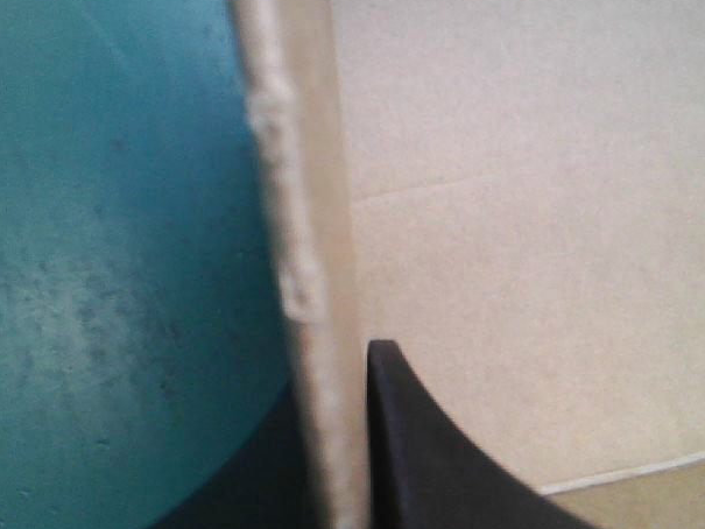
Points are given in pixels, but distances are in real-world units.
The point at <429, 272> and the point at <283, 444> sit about 3.7 inches from each other.
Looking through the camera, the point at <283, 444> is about 3.2 inches away.
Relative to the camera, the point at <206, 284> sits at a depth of 6.7 inches.
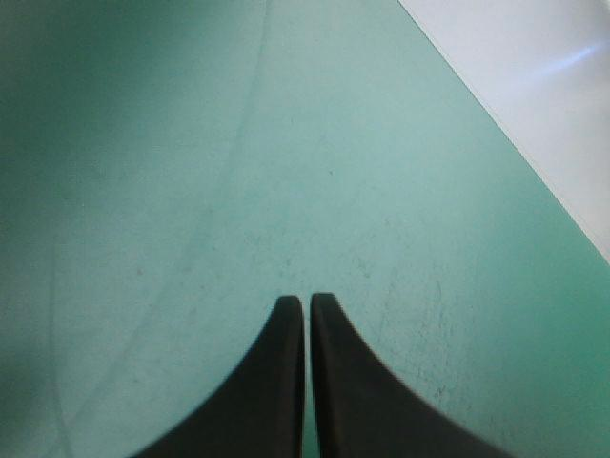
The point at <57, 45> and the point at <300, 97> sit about 7.1 inches from each other.
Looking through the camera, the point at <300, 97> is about 15.1 inches away.
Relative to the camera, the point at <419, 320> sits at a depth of 15.9 inches.
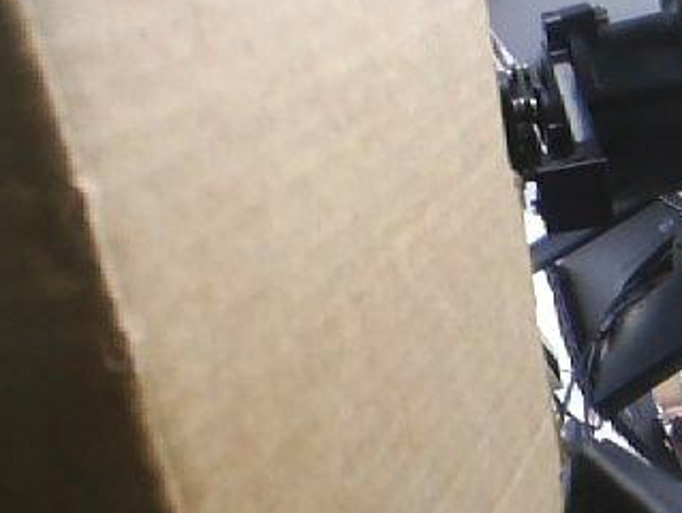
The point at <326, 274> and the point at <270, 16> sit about 1.2 inches from each other.
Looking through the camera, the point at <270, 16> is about 4.7 inches away.
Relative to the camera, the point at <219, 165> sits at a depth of 4.3 inches.
